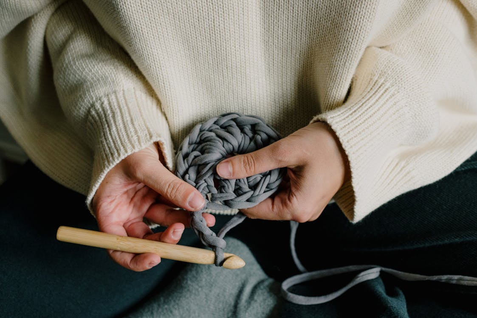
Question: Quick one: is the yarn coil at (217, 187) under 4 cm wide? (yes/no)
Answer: no

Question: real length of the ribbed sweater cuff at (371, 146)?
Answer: 11.8 cm

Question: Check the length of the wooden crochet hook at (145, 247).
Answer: 15.3 cm

